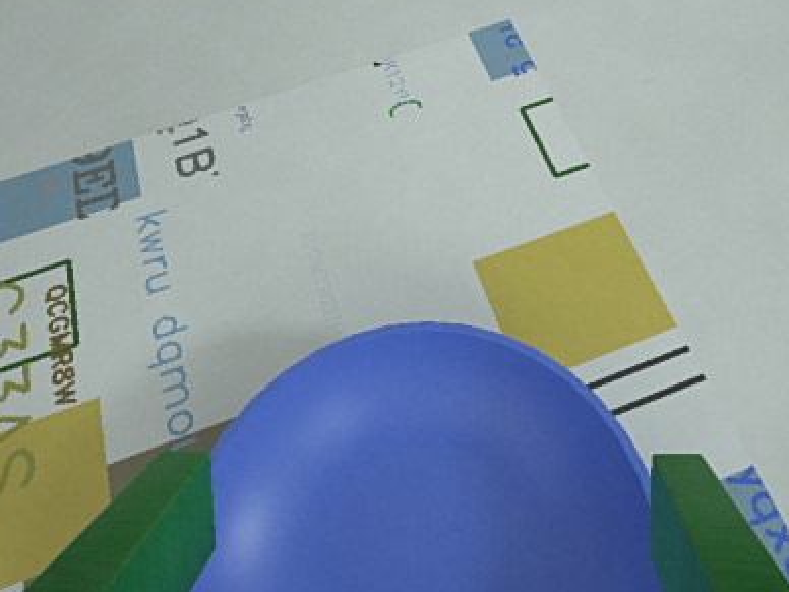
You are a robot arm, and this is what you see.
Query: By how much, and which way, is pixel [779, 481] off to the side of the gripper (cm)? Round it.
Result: Right: 10 cm.
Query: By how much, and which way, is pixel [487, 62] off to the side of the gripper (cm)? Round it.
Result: Right: 1 cm.
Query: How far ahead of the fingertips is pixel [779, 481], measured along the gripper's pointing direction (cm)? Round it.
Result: 9 cm.
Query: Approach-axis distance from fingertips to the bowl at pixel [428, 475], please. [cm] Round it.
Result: 9 cm.
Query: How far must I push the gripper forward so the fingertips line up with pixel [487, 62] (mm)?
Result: 196 mm.
